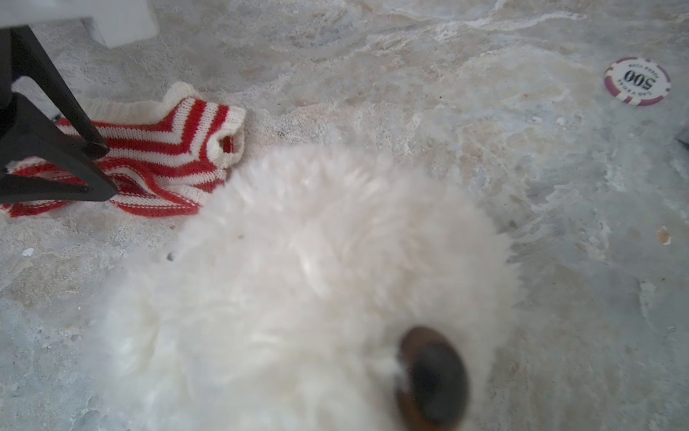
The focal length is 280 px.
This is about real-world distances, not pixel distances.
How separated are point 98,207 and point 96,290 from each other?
6.3cm

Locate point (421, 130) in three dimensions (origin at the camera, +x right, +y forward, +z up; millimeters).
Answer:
(57, 236, 60)

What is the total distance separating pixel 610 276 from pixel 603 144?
9.1cm

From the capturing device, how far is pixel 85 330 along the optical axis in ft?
0.563

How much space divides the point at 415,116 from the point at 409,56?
0.194ft

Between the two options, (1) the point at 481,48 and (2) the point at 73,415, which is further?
(1) the point at 481,48

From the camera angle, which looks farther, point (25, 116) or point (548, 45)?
point (548, 45)

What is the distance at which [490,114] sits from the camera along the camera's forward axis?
242mm

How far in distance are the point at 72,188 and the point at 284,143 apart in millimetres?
143

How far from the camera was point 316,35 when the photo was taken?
10.81 inches

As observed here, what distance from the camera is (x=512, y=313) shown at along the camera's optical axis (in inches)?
7.34

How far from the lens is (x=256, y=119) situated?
23.8 cm

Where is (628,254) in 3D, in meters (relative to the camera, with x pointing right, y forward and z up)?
(0.175, 0.202, -0.024)

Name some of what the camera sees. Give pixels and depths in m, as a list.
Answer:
- poker chip [636,80]: 0.251 m
- red-and-white striped garment [171,146]: 0.203 m

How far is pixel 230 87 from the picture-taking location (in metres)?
0.252

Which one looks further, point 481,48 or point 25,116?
point 481,48

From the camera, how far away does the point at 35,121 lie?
12.0cm

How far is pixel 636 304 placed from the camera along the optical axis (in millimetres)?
191
